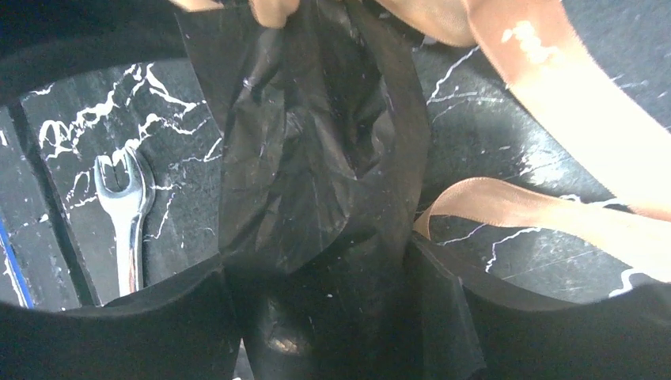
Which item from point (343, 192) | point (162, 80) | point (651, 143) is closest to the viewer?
point (343, 192)

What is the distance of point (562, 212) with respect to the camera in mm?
137

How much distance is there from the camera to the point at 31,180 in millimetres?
276

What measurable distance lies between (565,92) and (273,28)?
0.365 ft

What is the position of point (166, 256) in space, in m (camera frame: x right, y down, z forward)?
(-0.112, 0.042, 0.225)

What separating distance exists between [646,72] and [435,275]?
11.1cm

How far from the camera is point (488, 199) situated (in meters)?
0.143

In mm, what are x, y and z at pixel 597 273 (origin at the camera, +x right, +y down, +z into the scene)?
(105, 32, 136)

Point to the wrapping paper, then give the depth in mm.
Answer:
(316, 158), 94 mm

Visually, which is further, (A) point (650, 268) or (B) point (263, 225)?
(A) point (650, 268)

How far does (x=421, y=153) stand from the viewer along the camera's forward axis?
0.361 ft

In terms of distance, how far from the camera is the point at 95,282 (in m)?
0.258

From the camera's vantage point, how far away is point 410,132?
10.5 centimetres

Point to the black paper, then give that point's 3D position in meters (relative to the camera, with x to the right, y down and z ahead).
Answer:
(316, 198), at (-0.005, 0.001, 0.094)

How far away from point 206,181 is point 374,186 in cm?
14.0

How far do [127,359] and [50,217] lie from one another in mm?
292

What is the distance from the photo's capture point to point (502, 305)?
62mm

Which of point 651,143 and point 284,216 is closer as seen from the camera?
point 284,216

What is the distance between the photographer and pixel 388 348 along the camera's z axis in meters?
0.103
